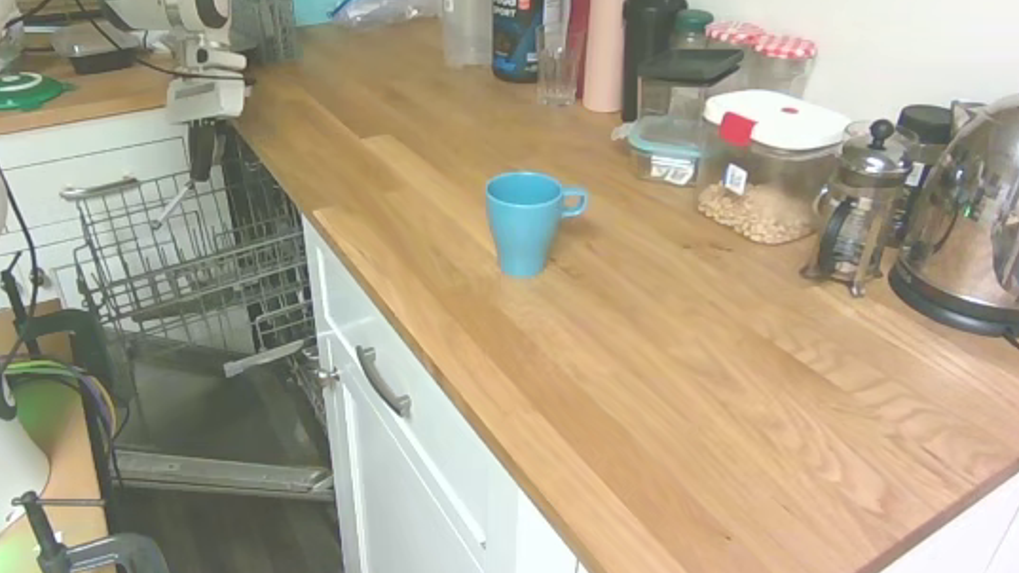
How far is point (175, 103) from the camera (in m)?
1.27
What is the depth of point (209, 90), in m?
1.18
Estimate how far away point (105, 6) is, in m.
1.10
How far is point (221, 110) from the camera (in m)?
1.16
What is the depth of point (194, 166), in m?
1.23
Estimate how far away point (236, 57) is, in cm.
118.7
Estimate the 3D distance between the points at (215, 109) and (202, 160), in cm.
10.3
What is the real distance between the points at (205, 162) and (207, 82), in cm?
13.1
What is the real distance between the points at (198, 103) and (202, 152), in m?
0.08
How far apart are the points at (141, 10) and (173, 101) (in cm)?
19.5
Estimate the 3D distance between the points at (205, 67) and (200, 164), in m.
0.16
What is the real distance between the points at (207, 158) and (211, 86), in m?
0.12
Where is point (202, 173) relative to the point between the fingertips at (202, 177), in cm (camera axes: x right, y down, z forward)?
0.3, -0.6, -0.8
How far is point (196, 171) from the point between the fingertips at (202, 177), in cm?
1.5
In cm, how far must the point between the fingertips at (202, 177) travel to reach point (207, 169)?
1.6
